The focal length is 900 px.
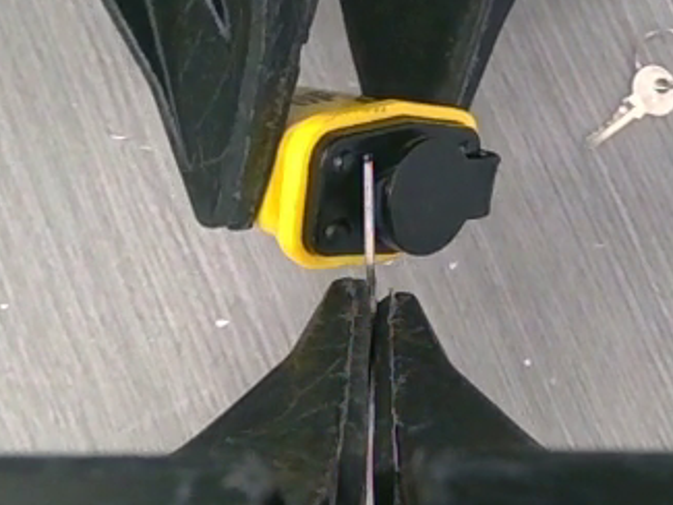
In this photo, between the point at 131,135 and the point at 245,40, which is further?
the point at 131,135

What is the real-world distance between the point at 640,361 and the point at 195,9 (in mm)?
237

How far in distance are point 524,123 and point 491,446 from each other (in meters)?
0.268

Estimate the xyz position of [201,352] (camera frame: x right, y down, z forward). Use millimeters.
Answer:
(-48, 36, 331)

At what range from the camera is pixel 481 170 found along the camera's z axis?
0.176 m

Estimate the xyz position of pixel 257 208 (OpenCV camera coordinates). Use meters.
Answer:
(-0.014, -0.008, 0.166)

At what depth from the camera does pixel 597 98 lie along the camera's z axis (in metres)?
0.336

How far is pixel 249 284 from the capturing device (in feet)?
1.089

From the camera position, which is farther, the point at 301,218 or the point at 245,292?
the point at 245,292

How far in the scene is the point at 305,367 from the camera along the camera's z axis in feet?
0.352

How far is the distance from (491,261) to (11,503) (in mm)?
307

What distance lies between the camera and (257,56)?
0.148 meters

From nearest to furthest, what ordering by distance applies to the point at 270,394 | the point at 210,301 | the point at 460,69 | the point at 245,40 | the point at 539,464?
the point at 539,464 → the point at 270,394 → the point at 245,40 → the point at 460,69 → the point at 210,301

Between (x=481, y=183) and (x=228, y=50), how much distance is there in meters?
0.057

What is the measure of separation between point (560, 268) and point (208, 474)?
31.1cm

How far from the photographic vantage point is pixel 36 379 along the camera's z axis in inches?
12.98

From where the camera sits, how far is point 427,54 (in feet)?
0.618

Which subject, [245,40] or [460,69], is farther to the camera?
[460,69]

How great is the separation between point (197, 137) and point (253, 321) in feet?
0.565

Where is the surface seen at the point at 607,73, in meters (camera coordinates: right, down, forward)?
(0.105, -0.069, 0.336)

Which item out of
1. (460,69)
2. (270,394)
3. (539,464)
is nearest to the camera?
(539,464)

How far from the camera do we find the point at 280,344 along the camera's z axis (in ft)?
1.086

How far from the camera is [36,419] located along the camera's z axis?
329mm
